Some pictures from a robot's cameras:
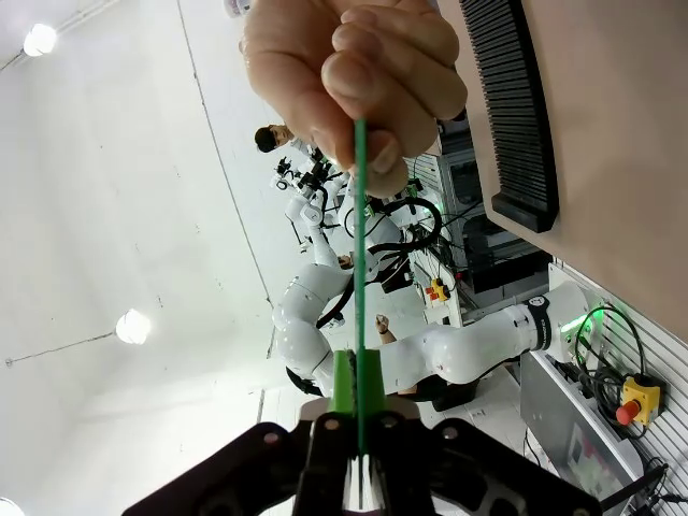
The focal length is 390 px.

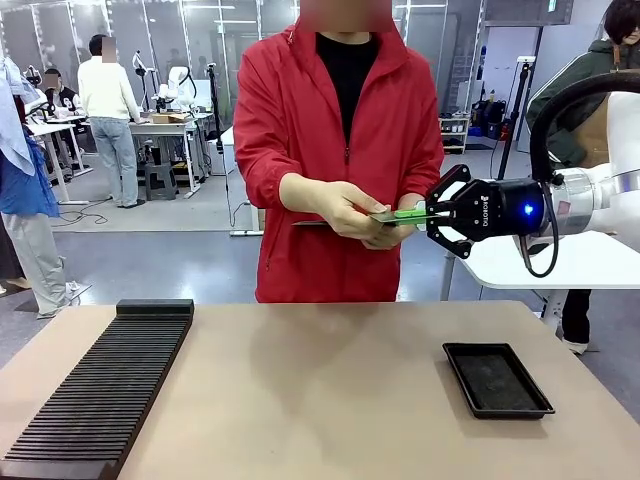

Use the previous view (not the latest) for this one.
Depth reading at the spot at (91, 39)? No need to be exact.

3.9 m.

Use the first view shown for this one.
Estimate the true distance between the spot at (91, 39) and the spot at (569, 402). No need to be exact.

About 6.2 m, straight-line.

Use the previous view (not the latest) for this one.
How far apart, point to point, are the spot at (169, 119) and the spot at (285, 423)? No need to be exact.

It's about 4.1 m.

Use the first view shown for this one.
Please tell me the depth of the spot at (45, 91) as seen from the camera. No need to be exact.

Roughly 4.0 m from the viewpoint.

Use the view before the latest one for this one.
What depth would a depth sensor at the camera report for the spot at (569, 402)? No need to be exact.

Close to 0.9 m.

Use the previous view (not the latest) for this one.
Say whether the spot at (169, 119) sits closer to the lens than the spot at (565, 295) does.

No

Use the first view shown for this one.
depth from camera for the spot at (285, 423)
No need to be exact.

The camera is 3.6 m from the spot at (285, 423).

